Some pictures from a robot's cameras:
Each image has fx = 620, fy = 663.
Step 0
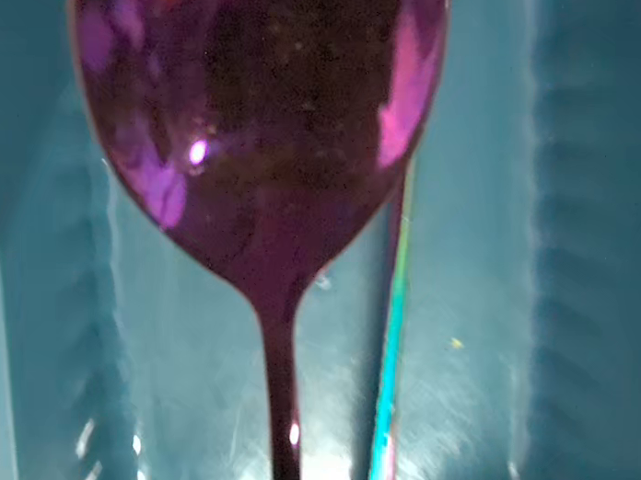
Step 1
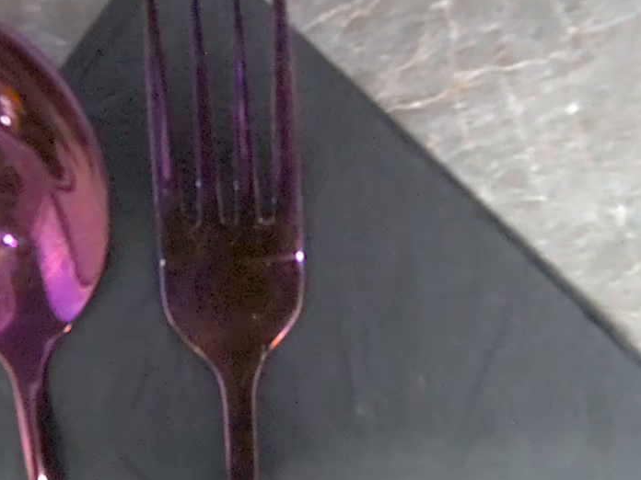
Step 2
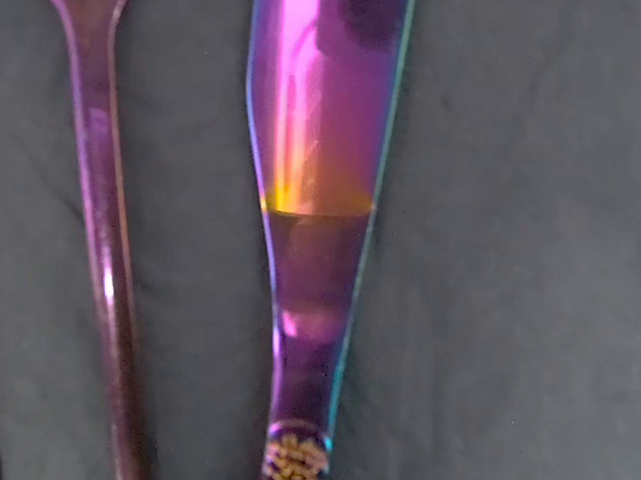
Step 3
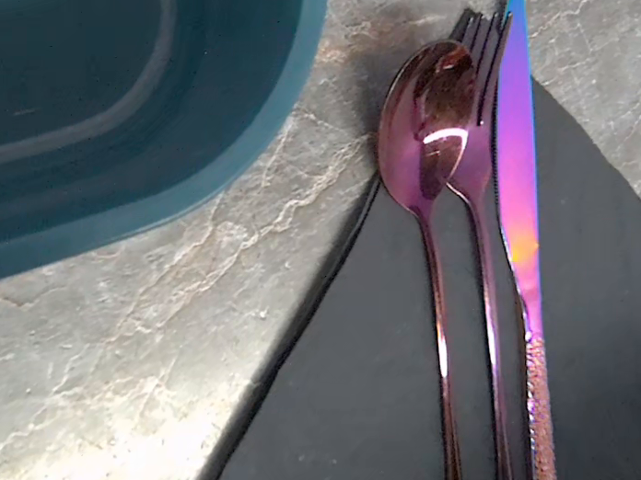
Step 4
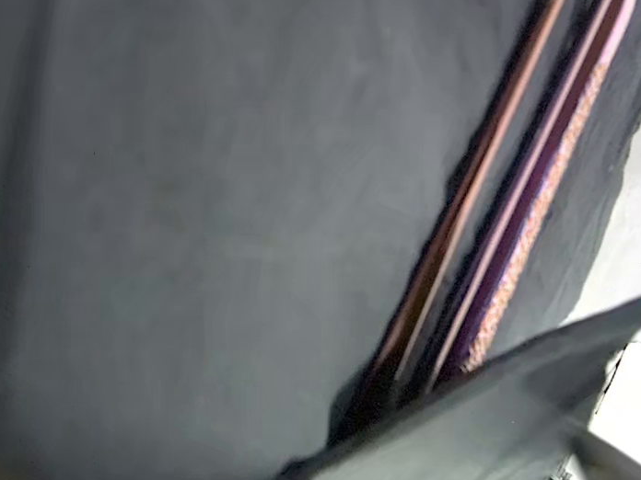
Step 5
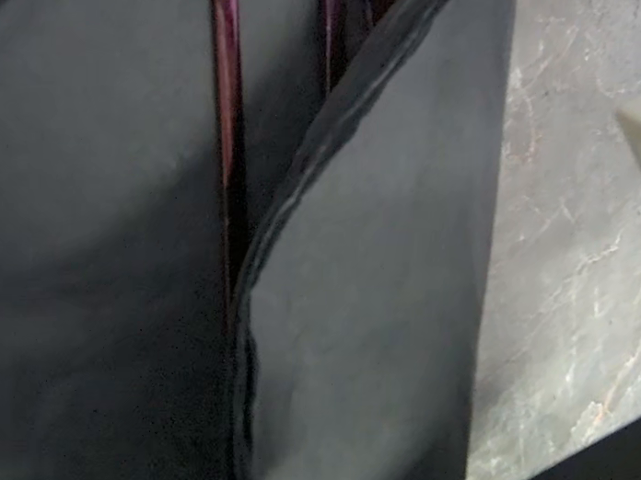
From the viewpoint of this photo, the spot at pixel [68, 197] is 9.3 cm away.
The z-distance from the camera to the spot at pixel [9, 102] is 8.4 cm.
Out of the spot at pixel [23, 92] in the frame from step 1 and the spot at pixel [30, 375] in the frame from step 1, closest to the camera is the spot at pixel [23, 92] in the frame from step 1.
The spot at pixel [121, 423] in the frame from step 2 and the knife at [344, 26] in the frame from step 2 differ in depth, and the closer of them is the knife at [344, 26] in the frame from step 2.
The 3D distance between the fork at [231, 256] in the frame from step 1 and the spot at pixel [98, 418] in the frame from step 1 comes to 3.7 cm.
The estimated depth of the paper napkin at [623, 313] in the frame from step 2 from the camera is 9.4 cm.
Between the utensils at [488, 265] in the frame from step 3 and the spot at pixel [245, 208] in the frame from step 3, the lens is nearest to the spot at pixel [245, 208] in the frame from step 3.
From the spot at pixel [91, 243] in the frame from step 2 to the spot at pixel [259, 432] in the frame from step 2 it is 3.7 cm.
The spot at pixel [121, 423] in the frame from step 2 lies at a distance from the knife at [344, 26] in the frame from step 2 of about 6.2 cm.
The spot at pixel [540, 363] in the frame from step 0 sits 21.7 cm from the camera.
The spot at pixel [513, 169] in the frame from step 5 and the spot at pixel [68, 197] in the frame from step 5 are 13.4 cm apart.
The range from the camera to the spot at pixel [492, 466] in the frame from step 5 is 21.0 cm.
